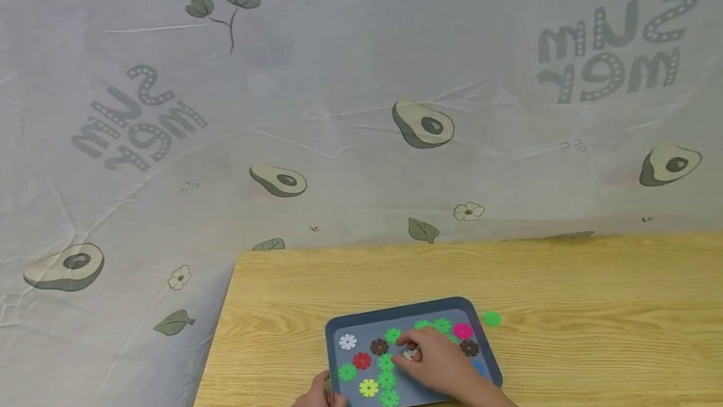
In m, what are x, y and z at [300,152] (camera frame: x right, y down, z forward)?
(-0.103, -0.094, 0.668)

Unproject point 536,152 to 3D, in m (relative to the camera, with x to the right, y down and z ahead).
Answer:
(0.265, -0.084, 0.623)

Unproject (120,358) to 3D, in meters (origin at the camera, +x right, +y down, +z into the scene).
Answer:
(-0.406, 0.287, 0.615)

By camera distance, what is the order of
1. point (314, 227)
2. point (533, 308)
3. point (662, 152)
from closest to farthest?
point (662, 152)
point (533, 308)
point (314, 227)

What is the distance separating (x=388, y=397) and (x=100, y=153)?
0.588m

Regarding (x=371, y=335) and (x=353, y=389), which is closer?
(x=353, y=389)

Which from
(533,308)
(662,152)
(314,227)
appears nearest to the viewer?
(662,152)

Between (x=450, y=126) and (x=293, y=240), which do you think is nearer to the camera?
(x=450, y=126)

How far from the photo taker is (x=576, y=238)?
0.776 metres

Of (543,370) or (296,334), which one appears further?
(296,334)

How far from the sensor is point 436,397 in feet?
1.949

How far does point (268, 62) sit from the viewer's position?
538 mm

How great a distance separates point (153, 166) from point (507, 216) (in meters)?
0.610

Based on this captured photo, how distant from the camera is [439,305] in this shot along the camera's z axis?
0.701 metres

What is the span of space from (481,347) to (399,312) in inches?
5.98

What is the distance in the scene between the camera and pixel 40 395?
485 mm

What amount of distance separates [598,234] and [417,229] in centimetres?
33.9

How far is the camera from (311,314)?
2.452 ft

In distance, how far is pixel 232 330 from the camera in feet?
2.432

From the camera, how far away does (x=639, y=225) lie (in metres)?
0.740

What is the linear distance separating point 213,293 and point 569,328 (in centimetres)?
68.5

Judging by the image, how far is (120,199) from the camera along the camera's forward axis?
574mm

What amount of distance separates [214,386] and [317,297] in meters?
0.261
